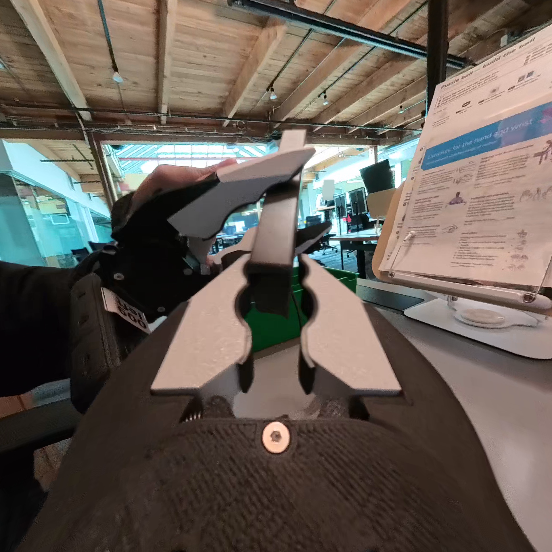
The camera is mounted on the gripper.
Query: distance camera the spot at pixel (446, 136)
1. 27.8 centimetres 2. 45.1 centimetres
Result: 2
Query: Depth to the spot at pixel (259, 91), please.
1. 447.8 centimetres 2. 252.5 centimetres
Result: 1
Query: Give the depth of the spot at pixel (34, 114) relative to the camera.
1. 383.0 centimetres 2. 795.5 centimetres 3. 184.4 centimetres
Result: 1
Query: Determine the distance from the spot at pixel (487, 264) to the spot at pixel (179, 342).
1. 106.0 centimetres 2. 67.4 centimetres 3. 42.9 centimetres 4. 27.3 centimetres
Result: 3
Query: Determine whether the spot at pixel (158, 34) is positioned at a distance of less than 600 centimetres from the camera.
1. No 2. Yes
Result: 2
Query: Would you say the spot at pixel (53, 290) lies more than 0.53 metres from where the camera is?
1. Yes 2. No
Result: 2
